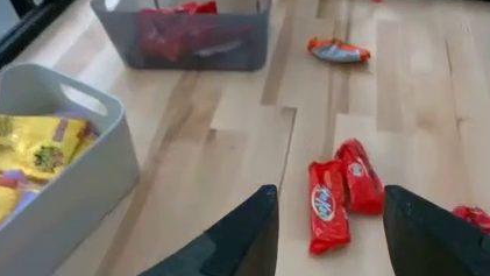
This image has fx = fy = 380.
The white bin seen at (23,249) is the target; the vertical direction the yellow packet seen at (32,141) needs to travel in the image is down.
Since the white bin seen at (23,249) won't move, the red candy seen at (329,235) must go to the left in the image to meet it.
Gripper direction (vertical, image) to get closer to the red candy seen at (329,235): down.
Relative to the yellow packet seen at (32,141), the gripper is on the right.
